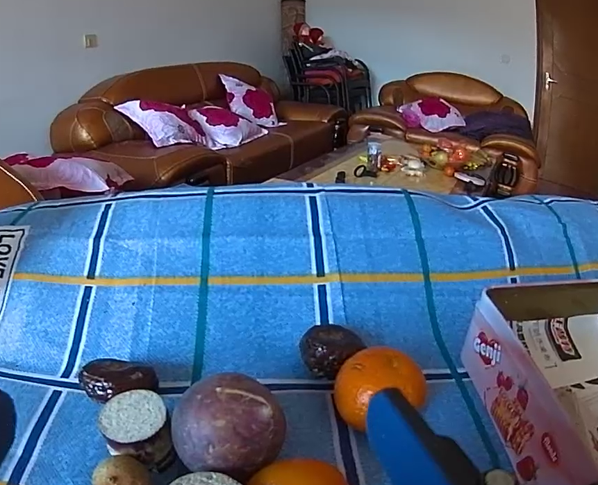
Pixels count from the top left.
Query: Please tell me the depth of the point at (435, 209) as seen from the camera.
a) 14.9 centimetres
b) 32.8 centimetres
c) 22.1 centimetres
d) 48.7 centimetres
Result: b
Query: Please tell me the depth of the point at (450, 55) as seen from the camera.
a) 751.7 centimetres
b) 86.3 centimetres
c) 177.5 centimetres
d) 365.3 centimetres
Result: d
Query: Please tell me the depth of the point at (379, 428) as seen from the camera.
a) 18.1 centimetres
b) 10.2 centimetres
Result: b
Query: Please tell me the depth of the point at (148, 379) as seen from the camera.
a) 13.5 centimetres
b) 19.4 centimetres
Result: b
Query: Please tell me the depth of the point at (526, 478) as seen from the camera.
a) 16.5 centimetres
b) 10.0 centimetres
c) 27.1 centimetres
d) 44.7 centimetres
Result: a
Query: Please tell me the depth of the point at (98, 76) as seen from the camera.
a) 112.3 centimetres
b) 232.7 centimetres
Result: b
